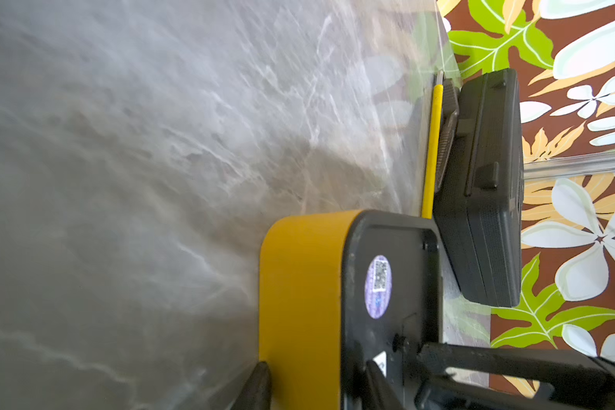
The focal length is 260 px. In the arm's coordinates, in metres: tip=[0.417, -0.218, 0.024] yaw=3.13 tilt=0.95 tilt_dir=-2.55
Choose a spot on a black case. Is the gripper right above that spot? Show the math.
Black case: at (477, 205)
Where the gripper would land: (274, 359)
Offset right in the picture ~ 0.208 m
Offset up in the picture ~ 0.074 m
Picture right, in the arm's axes = (cos(yaw), sin(yaw)) = (cos(3.13), sin(3.13)) = (-1.000, 0.012)
Picture up, in the arm's axes = (-sin(yaw), cos(yaw)) = (-0.012, -1.000)
Move = offset right * picture right + offset up * picture up = 0.208 * (-1.000, 0.012) + 0.074 * (-0.012, -1.000) = (-0.209, -0.072) m
Target = tip + move = (0.417, -0.218) + (-0.209, -0.072) = (0.208, -0.290) m
Distance to move = sqrt((-0.209)**2 + (-0.072)**2) = 0.221 m
Lined up (within 0.02 m)? 0.221 >= 0.02, so no
